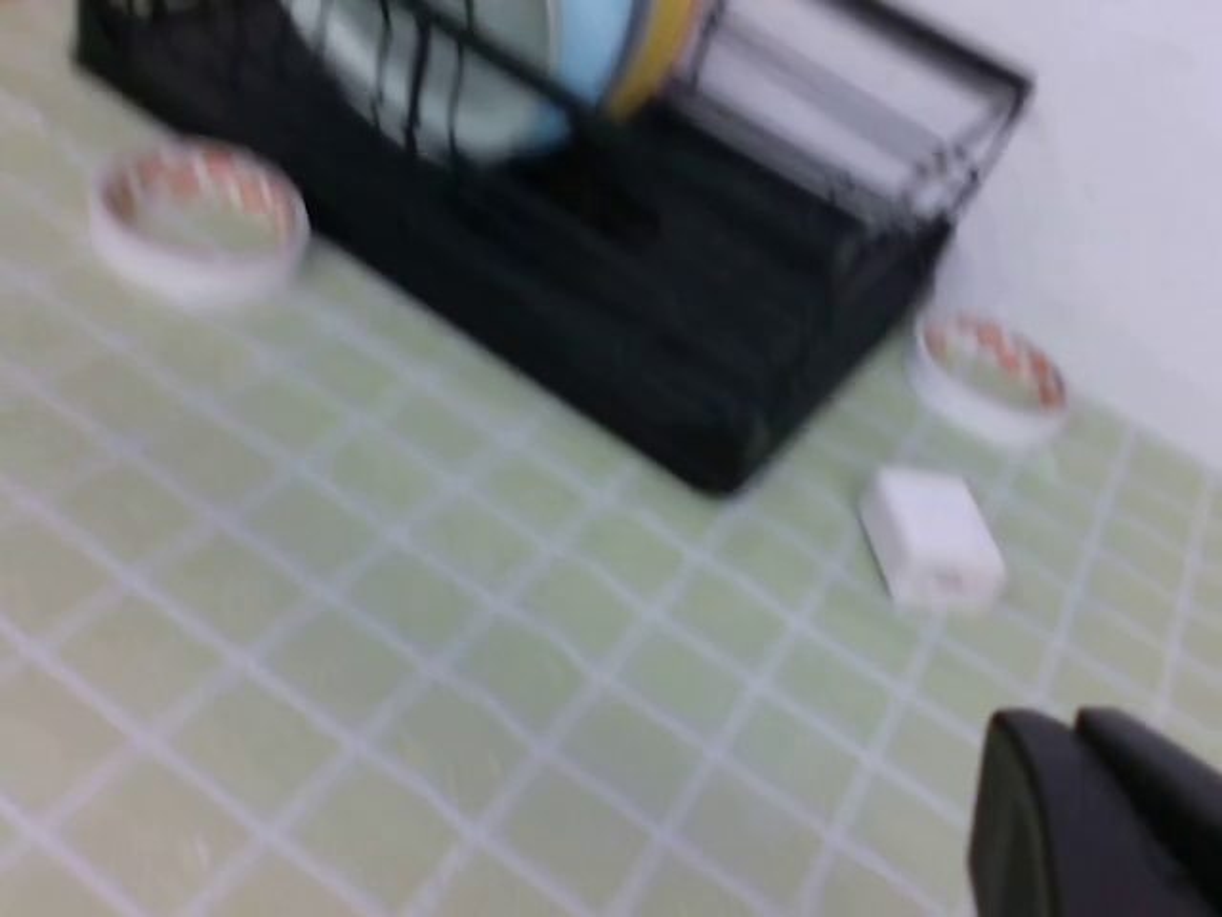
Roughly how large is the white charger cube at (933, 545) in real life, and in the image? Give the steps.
Actual span ≈ 6.7 cm
Edge pixels: (904, 468), (960, 612)
Span in the image = √((960 - 904)² + (612 - 468)²) = 155 px
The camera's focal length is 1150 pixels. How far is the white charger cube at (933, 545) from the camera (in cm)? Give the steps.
Distance from the camera = focal length × actual span / span in the image = 1150 × 6.7 / 155 = 49.7 cm
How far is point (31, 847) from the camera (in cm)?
32.0
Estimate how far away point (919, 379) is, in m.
0.617
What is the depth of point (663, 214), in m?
0.623
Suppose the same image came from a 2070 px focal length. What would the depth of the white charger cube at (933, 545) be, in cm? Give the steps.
Distance from the camera = focal length × actual span / span in the image = 2070 × 6.7 / 155 = 89.5 cm
